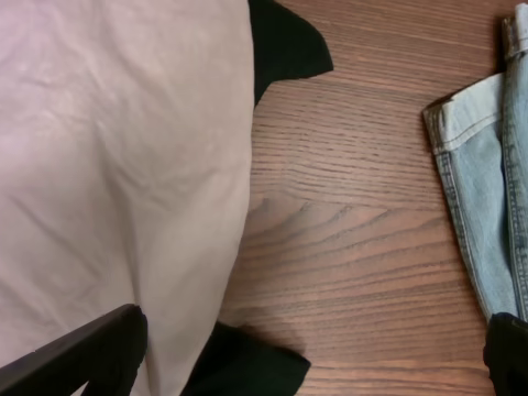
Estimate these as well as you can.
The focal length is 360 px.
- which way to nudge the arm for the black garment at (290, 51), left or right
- left
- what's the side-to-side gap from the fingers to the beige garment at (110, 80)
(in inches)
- 4.6 inches to the left
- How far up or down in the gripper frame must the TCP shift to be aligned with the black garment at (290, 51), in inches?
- 2.2 inches up
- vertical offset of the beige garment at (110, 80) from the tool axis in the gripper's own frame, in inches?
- 1.7 inches up
